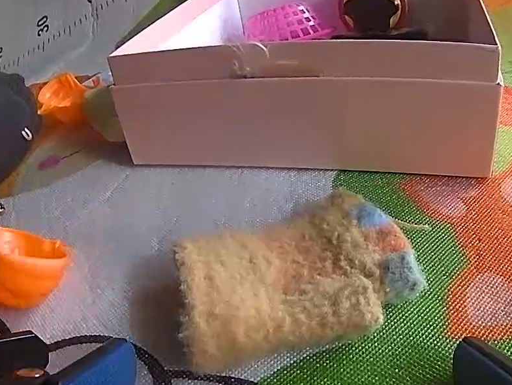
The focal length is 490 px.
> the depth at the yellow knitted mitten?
162 mm
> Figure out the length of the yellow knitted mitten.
85 mm
